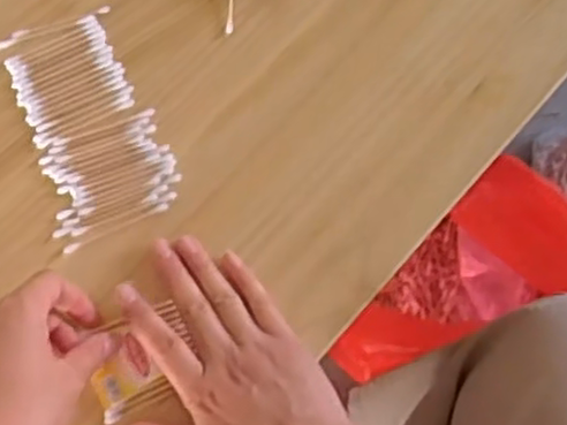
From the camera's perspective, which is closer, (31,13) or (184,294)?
(184,294)

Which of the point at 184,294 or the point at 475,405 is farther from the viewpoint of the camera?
the point at 475,405

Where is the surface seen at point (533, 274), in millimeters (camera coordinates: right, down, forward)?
(239, 57, 778)

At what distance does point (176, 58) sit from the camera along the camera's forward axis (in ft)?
1.88

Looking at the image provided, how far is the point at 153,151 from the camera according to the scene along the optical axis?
0.55 meters

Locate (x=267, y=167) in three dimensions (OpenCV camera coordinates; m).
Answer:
(-0.011, -0.032, 0.554)

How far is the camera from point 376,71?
572mm

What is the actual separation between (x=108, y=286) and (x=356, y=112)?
206mm

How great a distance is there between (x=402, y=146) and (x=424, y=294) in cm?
43.1

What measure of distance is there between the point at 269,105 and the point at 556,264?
0.34 m

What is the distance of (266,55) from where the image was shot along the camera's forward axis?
57.3 cm

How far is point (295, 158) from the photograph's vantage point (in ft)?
1.82

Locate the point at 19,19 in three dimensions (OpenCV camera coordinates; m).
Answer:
(-0.195, -0.143, 0.577)

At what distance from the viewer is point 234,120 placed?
56.2 centimetres

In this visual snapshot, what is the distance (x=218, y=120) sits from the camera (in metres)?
0.56

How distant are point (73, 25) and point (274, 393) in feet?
0.97

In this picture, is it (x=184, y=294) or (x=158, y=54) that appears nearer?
(x=184, y=294)

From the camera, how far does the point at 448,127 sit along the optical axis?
1.853ft

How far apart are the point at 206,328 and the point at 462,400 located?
0.674 ft

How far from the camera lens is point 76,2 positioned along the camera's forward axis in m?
0.58
